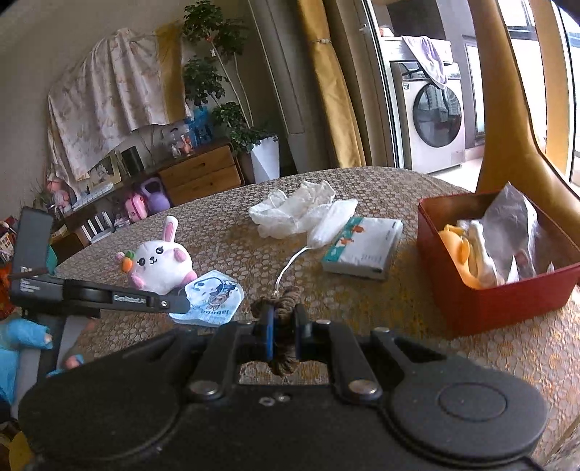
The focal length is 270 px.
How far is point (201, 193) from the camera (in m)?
1.726
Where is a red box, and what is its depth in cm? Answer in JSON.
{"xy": [472, 311], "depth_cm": 20.3}
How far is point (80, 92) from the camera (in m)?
1.311
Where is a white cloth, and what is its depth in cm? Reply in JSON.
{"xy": [421, 46], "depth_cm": 123.2}
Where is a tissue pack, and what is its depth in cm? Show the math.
Pixel: (363, 250)
Edge pixels: (335, 241), (395, 250)
Size in the image = sqrt((395 - 335)^2 + (250 - 241)^2) = 61 px
True size ≈ 8.4 cm
Distance from the camera = focal length * true size / size in the image = 270 * 8.4 / 61 = 37.2 cm
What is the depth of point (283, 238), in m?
0.455
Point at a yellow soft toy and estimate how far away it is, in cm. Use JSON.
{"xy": [458, 246], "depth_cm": 25.4}
